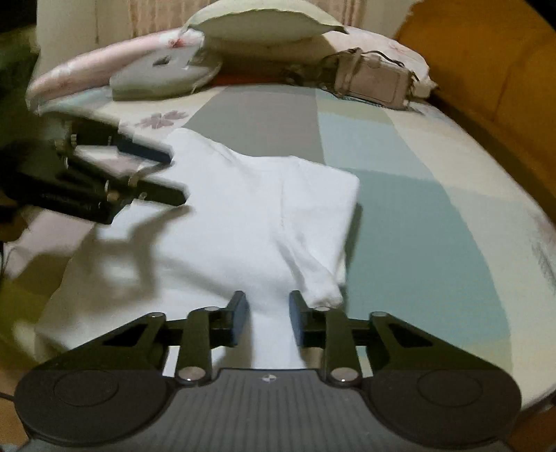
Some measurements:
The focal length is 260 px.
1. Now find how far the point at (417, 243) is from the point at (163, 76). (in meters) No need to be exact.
~0.69 m
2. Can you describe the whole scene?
A white piece of fabric lies partly folded on a bed or similar flat surface with a grey-green covering, with pillows or cushions piled at the far end. A black gripper is in the foreground, and another dark mechanical arm reaches in from the left. There is a wooden edge on the right.
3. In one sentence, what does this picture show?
Black robotic grippers are close to a partly folded white cloth laid on a grey-green covered surface with pillows behind it.
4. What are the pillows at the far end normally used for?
Resting the head
